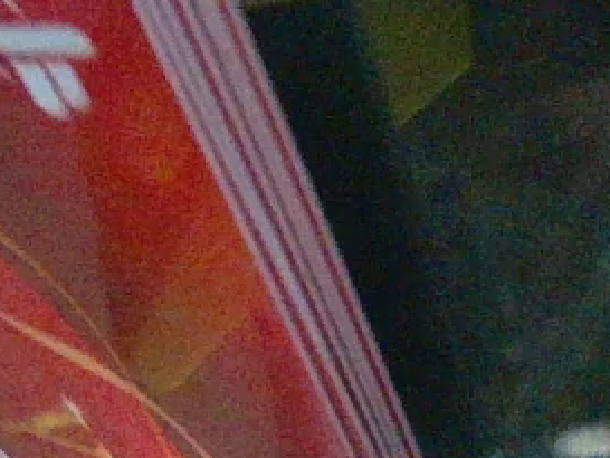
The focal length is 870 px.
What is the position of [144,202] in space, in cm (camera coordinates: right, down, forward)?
(-1.2, -0.2, 6.5)

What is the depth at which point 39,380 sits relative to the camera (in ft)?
0.278

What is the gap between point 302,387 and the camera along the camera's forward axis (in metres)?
0.073

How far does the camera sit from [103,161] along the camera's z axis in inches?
2.48

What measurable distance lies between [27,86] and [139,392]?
3.4cm

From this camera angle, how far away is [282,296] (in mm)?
67

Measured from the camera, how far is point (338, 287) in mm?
70

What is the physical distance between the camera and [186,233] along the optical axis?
0.215 ft

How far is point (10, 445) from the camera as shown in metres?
0.096

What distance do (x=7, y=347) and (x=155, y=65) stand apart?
0.039 m

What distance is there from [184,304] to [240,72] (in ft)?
0.070

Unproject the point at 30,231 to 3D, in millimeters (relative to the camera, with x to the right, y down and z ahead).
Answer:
(-23, 0, 70)

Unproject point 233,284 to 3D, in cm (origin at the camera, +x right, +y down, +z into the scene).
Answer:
(-0.6, 0.4, 6.8)

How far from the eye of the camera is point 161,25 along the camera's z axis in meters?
0.055

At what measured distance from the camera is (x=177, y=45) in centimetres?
5.6
